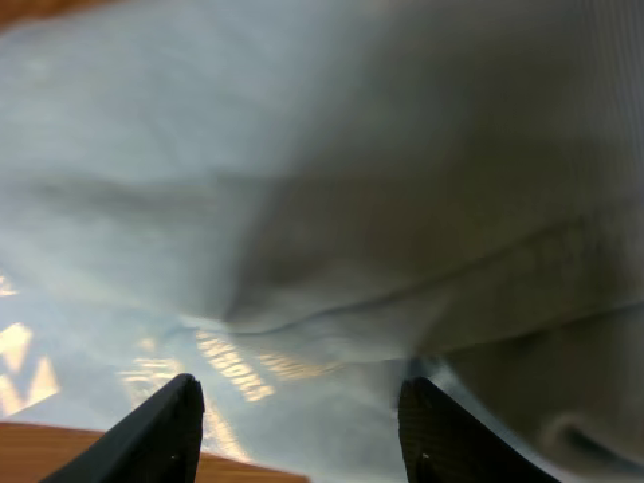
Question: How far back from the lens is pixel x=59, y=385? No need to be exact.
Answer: 20 centimetres

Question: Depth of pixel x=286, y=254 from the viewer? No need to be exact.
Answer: 12 centimetres

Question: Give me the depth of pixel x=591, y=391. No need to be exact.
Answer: 11 centimetres

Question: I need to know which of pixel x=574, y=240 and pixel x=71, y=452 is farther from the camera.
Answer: pixel x=71, y=452

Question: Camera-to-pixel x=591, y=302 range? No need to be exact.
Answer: 11 centimetres

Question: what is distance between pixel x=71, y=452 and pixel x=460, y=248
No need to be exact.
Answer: 22 centimetres

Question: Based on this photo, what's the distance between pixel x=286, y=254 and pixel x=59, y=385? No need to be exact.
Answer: 15 centimetres

